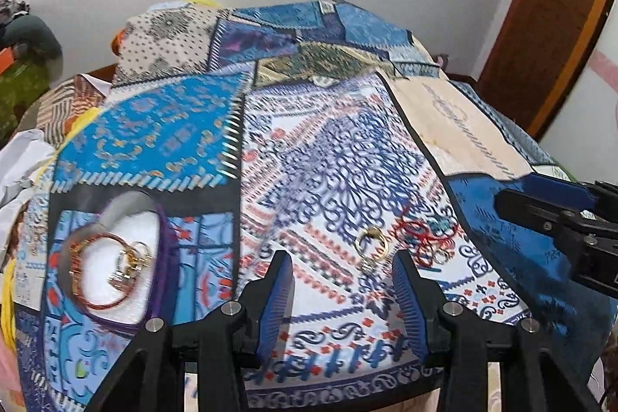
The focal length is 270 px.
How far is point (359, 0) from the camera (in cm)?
126.2
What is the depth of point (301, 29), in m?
0.611
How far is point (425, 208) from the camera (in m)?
0.179
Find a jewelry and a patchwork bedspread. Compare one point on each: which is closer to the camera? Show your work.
Jewelry: pixel (369, 262), depth: about 14.8 cm
Patchwork bedspread: pixel (294, 128), depth: about 26.8 cm
Compare the depths: 14.8 < 26.8
Closer to the camera: jewelry
